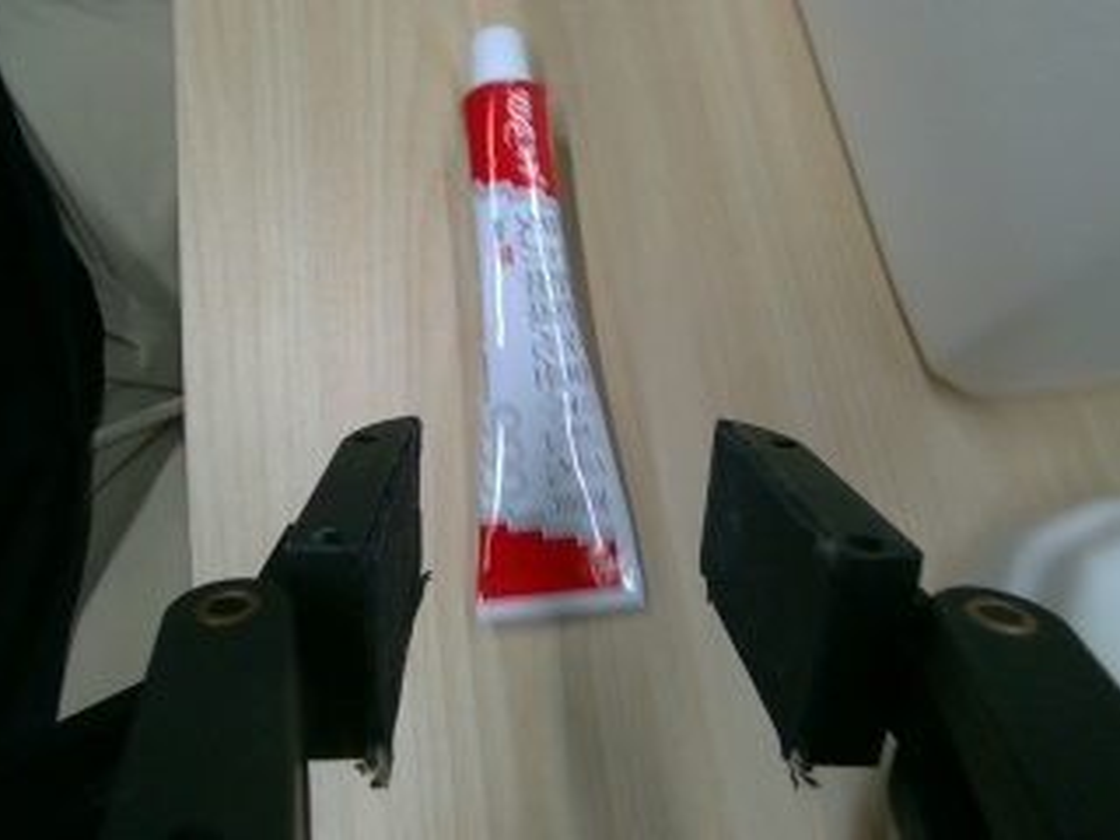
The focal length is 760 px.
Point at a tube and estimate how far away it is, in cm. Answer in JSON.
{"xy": [558, 565], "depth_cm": 15.7}
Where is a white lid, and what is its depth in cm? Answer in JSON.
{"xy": [498, 50], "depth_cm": 17.7}
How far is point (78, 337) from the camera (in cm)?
27.5
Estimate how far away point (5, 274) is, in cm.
25.8
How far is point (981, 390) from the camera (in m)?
0.161
